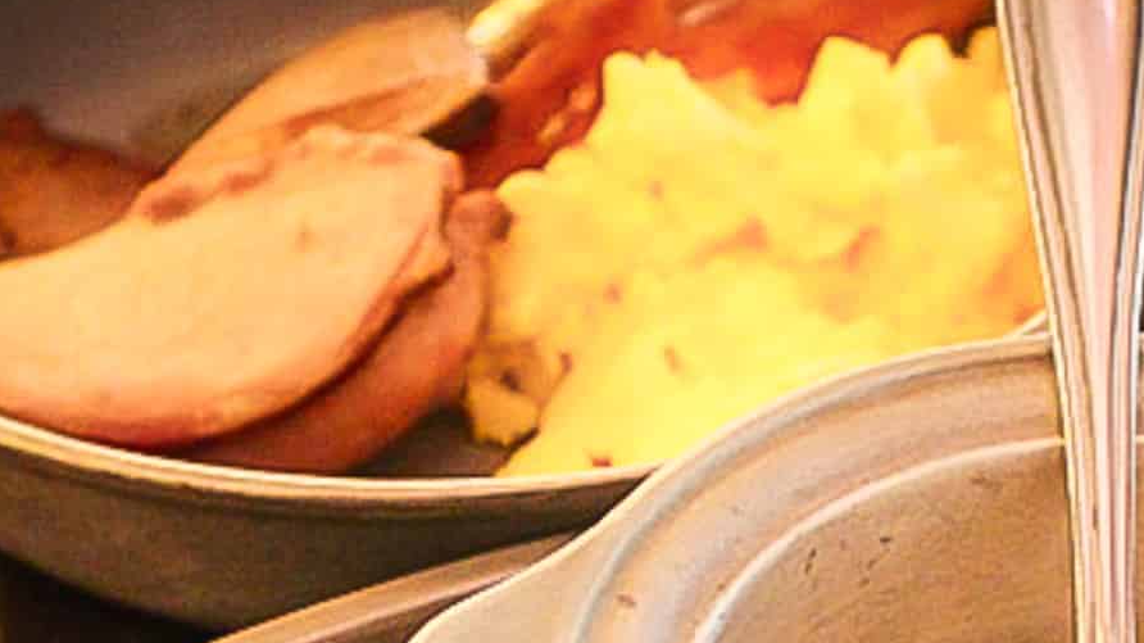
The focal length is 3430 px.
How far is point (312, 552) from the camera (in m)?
0.425
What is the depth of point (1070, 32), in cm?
40.2
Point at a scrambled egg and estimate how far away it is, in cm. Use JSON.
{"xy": [745, 250], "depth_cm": 48.5}
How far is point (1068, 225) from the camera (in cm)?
39.9
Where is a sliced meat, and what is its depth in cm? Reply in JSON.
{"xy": [194, 294], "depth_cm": 46.9}
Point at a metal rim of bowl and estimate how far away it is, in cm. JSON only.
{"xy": [103, 454], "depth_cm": 42.3}
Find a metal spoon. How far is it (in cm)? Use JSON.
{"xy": [1093, 311], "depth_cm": 39.4}
